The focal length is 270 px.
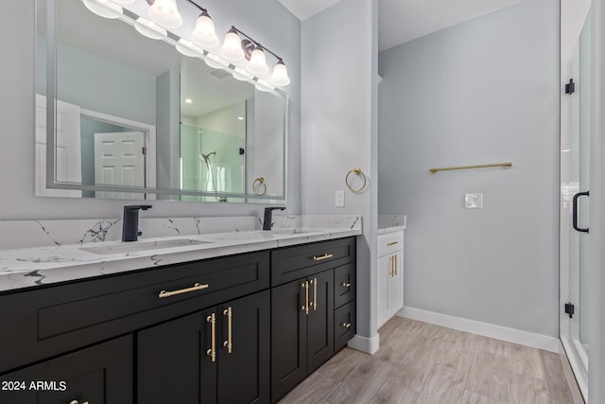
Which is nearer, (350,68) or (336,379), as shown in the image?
(336,379)

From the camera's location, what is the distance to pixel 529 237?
2109mm

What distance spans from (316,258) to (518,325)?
180cm

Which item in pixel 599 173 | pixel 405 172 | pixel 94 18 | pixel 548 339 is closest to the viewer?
pixel 599 173

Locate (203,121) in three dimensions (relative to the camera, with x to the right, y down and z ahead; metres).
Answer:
(-0.60, -0.49, 1.67)

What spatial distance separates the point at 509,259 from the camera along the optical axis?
2186 mm

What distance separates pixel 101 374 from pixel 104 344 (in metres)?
0.08

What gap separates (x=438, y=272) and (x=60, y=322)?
2622 millimetres

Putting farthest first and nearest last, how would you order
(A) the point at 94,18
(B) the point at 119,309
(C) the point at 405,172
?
(C) the point at 405,172 → (A) the point at 94,18 → (B) the point at 119,309

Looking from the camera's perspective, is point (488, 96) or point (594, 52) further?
point (488, 96)

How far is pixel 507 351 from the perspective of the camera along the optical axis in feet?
6.59

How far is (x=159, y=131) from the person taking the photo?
145 centimetres

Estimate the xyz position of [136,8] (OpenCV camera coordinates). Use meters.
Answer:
(-0.82, -0.95, 1.36)

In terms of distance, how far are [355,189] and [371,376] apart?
122 centimetres

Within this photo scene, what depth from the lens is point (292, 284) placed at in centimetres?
145

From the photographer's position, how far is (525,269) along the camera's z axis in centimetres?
212

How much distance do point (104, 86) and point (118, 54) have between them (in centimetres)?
18

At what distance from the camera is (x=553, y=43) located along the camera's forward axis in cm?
204

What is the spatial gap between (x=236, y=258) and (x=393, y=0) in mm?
2386

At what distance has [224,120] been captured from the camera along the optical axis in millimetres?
1810

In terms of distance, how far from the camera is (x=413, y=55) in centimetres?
270

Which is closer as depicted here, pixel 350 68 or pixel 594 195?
pixel 594 195

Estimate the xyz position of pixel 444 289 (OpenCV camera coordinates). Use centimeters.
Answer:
(128, 78, 247)
